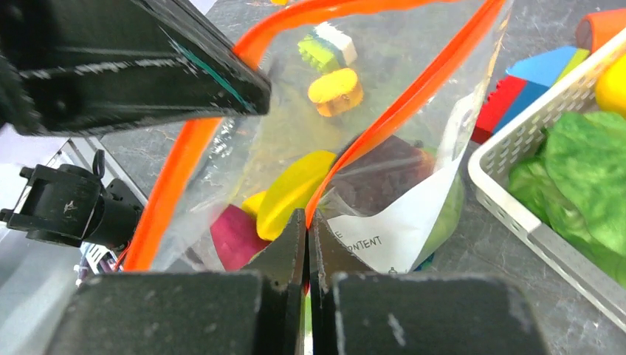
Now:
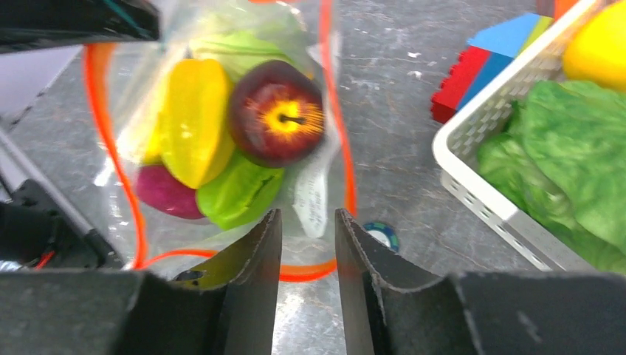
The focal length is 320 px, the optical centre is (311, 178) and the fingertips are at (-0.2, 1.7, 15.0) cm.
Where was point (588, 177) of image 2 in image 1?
[600, 198]
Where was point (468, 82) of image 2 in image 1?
[504, 108]
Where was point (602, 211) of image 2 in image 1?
[612, 227]
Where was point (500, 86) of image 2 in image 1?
[533, 113]
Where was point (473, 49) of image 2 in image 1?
[510, 78]
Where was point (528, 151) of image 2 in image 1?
[550, 173]
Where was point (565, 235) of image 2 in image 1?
[584, 247]
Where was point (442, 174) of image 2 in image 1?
[476, 190]
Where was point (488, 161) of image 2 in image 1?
[515, 180]
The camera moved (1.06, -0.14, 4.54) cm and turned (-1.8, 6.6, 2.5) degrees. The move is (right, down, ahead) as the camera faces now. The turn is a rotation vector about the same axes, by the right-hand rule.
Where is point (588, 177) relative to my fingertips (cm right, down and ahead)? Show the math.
Same point in image 1: (600, 198)
Lens distortion: small
Corrected for the turn = (600, 198) rotated by (1.8, -6.6, -2.5) degrees = (539, 176)
Parallax in x = 539 − 588 = -49 px
Pixels from centre = 539 − 311 = 228 px
Depth = (focal length × move right − pixels from centre × move ahead) ÷ parallax = (320 × 1.06 − 228 × 4.54) ÷ (-49) = (339.2 − 1035.12) ÷ (-49) = -695.92 ÷ (-49) = 14.2 cm
Right of the camera = (x − centre x) × depth ÷ focal length = (588 − 311) × 14.2 ÷ 320 = 12.3 cm
Down from the camera = (y − centre y) × depth ÷ focal length = (177 − 178) × 14.2 ÷ 320 = 0.0 cm
Offset = (right, down, depth) − fingertips = (12.3, 0.0, 14.2) − (-0.2, 1.7, 15.0) = (12.5, -1.7, -0.8) cm
Between the fingers? no
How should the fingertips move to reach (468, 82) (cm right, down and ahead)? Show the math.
Same point in image 1: (504, 108)
Lens distortion: small, but the shift is too small to rely on once the turn is undone
Depth ≈ 26.9 cm
Right of the camera = (x − centre x) × depth ÷ focal length = (468 − 311) × 26.9 ÷ 320 = 13.2 cm
Down from the camera = (y − centre y) × depth ÷ focal length = (82 − 178) × 26.9 ÷ 320 = -8.1 cm
Offset = (right, down, depth) − fingertips = (13.2, -8.1, 26.9) − (-0.2, 1.7, 15.0) = (13.4, -9.8, 11.9) cm
Between the fingers? no
